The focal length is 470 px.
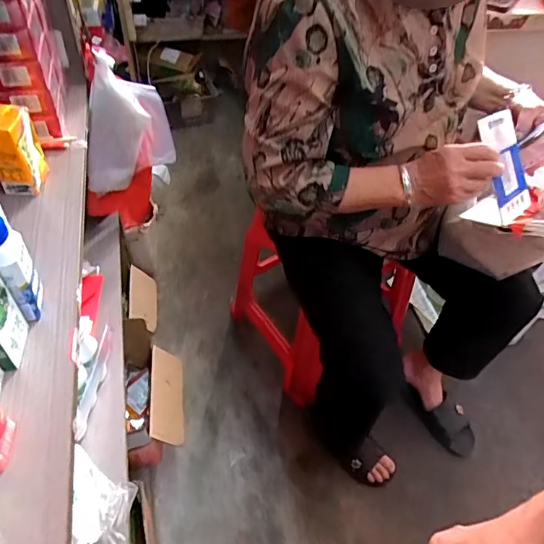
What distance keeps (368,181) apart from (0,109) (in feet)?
1.665

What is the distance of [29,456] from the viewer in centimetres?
44.5

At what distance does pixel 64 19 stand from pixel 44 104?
185 mm

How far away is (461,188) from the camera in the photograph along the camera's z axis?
62.8 centimetres

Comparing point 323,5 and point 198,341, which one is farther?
point 198,341

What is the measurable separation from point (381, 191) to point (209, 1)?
1.778 m

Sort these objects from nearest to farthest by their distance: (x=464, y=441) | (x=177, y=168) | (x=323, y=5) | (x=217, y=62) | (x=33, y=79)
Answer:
(x=323, y=5)
(x=33, y=79)
(x=464, y=441)
(x=177, y=168)
(x=217, y=62)

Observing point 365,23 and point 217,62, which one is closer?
point 365,23

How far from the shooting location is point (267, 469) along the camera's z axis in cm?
112.9

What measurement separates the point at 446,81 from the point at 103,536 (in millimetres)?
844

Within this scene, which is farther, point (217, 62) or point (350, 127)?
point (217, 62)

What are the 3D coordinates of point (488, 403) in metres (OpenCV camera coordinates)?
(0.609, 0.369, 1.339)

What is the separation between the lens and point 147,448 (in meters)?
0.947

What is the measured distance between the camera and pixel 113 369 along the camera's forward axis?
843mm

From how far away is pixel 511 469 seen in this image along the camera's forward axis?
1.222m

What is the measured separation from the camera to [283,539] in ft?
3.426

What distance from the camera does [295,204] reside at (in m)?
0.674

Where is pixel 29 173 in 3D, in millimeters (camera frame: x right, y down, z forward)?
(-331, -135, 626)

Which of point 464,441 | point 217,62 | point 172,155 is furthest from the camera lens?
point 217,62

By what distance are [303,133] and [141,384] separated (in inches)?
27.62

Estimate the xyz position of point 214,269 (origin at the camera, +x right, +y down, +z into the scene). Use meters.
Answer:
(-0.186, -0.010, 1.515)

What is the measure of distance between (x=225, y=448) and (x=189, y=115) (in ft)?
4.630

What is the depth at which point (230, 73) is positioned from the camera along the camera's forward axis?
7.358ft
